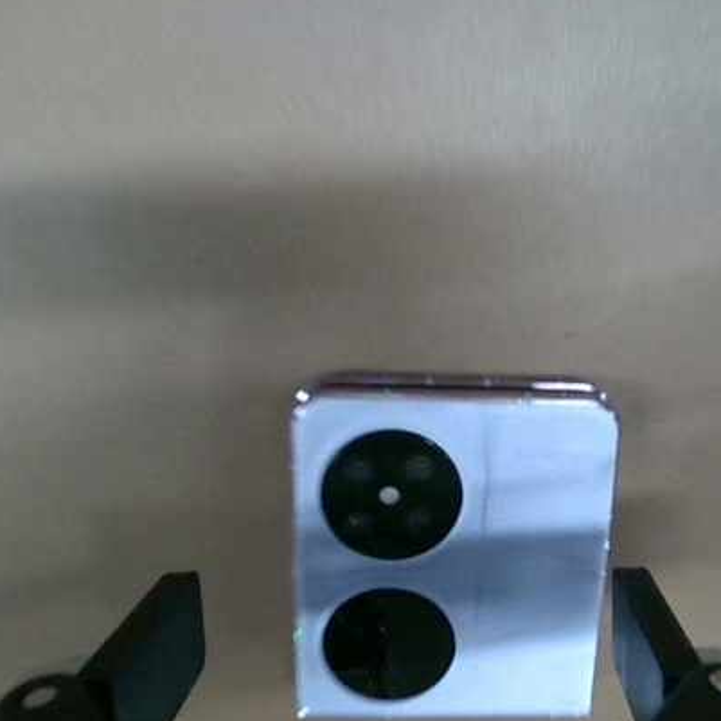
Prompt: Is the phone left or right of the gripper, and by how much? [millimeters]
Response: Right: 11 mm

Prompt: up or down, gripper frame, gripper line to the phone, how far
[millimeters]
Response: Up: 24 mm

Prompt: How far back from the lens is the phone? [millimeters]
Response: 154 mm

